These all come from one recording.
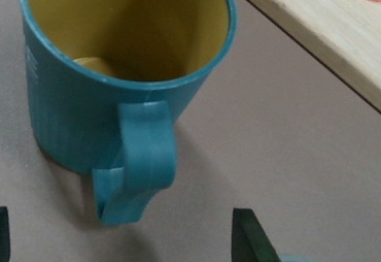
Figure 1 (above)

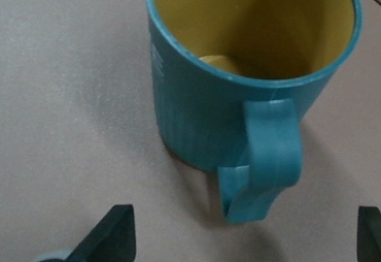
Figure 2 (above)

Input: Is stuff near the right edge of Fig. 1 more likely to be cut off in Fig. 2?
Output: Yes
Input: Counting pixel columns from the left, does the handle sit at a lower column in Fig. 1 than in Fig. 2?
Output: Yes
